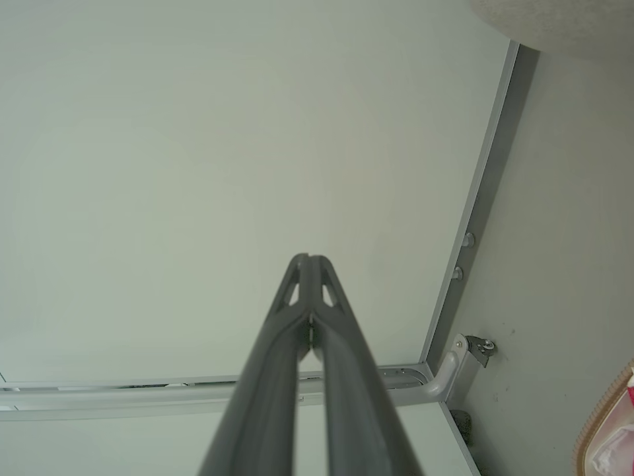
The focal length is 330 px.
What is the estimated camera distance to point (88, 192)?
0.58 metres

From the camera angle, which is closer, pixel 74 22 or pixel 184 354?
pixel 74 22

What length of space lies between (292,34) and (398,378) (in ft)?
2.88

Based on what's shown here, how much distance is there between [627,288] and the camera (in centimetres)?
46.3

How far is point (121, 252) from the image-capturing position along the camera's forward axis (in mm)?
654

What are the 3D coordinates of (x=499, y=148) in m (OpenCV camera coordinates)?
(0.395, -0.194, 0.714)

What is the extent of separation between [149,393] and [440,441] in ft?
2.30

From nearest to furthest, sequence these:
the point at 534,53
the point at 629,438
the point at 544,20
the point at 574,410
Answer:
the point at 544,20 → the point at 629,438 → the point at 574,410 → the point at 534,53

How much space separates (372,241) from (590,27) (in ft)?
1.79

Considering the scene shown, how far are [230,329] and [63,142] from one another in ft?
1.74

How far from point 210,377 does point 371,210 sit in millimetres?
620

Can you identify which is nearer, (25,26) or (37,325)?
(25,26)

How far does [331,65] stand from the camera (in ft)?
1.82

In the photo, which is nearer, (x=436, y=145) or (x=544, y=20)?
(x=544, y=20)

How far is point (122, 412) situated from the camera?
0.73 m

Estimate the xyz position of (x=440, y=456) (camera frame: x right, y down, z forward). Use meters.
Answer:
(0.268, 0.477, 0.707)

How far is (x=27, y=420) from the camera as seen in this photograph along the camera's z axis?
2.248 feet

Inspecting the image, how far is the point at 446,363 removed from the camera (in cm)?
78.8

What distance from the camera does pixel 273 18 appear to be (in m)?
0.51

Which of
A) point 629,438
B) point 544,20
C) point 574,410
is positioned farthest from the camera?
point 574,410

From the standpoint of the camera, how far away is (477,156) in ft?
2.19

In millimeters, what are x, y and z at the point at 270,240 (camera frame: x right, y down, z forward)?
(-101, 7, 699)

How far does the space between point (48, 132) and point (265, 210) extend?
1.341 ft
